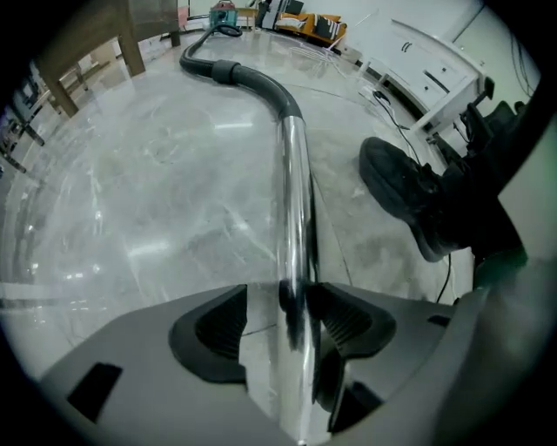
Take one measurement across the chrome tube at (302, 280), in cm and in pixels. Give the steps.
True span ~ 3.0 cm
Edges: (279, 280), (316, 280)
Span in the image = 316 - 279 = 37 px
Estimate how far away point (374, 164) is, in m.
0.147
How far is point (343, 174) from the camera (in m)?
0.169
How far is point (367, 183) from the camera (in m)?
0.168
